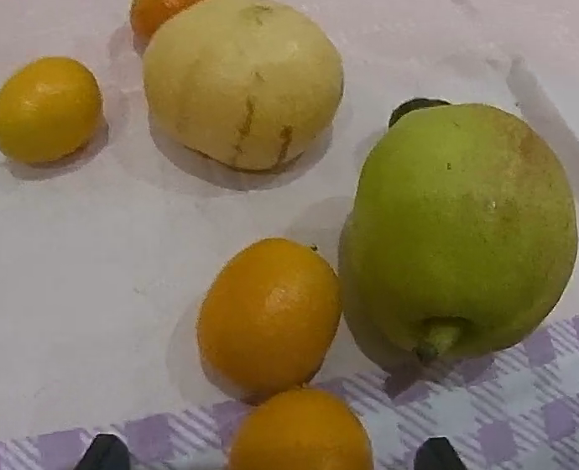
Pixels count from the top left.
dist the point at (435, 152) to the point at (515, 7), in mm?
Around 208 millimetres.
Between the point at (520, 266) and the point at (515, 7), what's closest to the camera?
That would be the point at (520, 266).
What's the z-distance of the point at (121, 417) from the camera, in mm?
That's 128 millimetres.
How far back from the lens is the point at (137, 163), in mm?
It's 172 millimetres away.
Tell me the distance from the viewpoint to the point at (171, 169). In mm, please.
172 millimetres.
